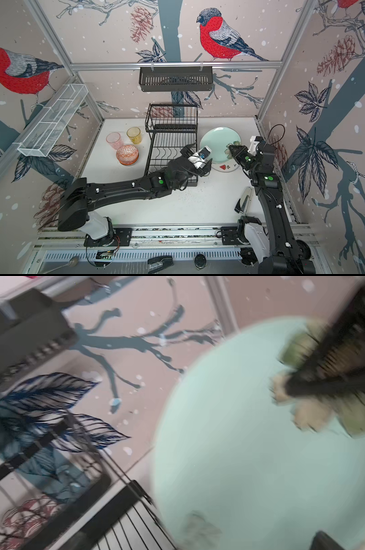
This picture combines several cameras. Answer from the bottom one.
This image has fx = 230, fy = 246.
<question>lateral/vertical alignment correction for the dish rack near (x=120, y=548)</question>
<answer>138 mm to the left; 309 mm down</answer>
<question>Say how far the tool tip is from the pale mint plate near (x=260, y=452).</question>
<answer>Roughly 102 mm</answer>
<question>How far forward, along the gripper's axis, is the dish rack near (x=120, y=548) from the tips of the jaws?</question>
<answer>Roughly 210 mm</answer>
